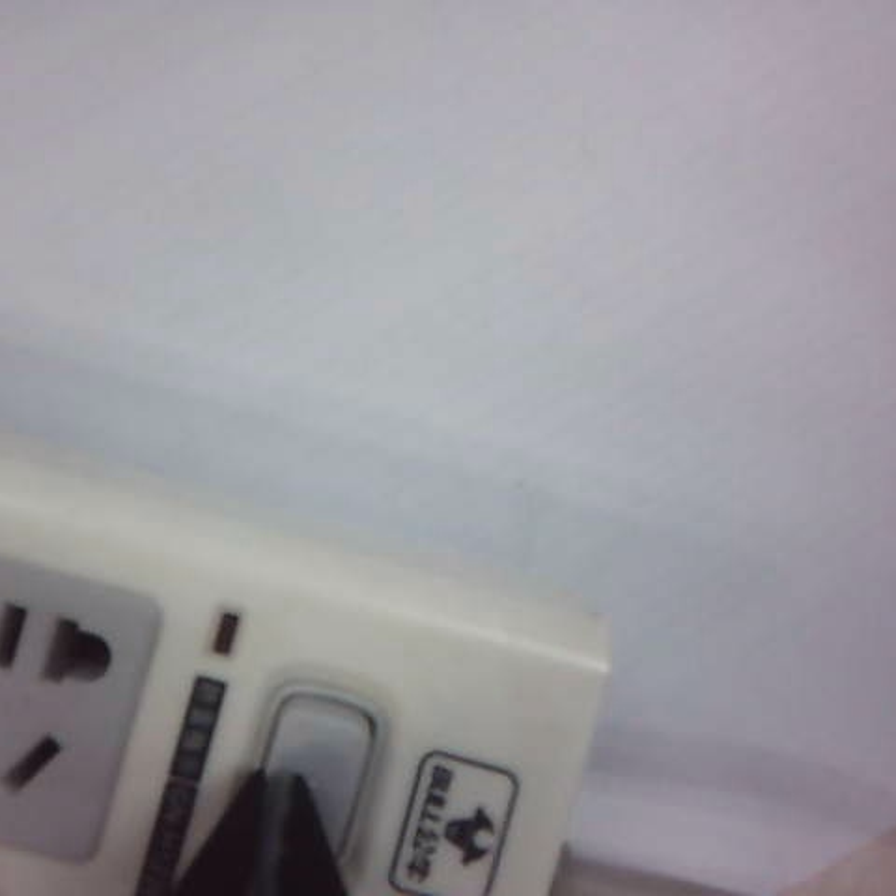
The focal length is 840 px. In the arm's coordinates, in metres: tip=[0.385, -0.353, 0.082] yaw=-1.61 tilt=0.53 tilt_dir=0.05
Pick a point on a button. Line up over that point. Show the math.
Button: at (314, 751)
Spot straight below the gripper: (286, 764)
Error right in the image ≈ 0.003 m
Error up in the image ≈ 0.001 m
Image right, in the arm's axes = (cos(yaw), sin(yaw)) = (cos(-1.61), sin(-1.61)) = (-0.039, -0.999)
Image up, in the arm's axes = (-sin(yaw), cos(yaw)) = (0.999, -0.039)
Move = error right × image right + error up × image up = 0.003 × (-0.039, -0.999) + 0.001 × (0.999, -0.039) = (0.001, -0.003) m
New position = tip + move = (0.385, -0.353) + (0.001, -0.003) = (0.386, -0.356) m
Distance to move = √(0.001² + (-0.003)²) = 0.003 m
Lined up to begin with (within 0.02 m)? 0.003 < 0.02, so yes
